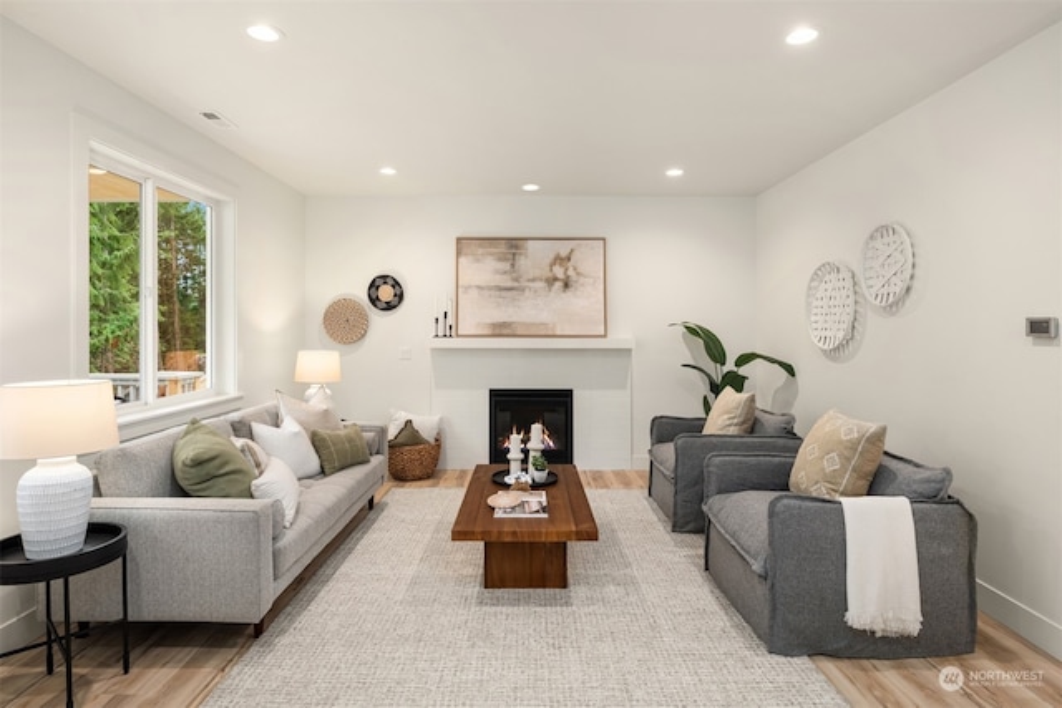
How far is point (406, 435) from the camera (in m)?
5.559
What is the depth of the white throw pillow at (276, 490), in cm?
301.9
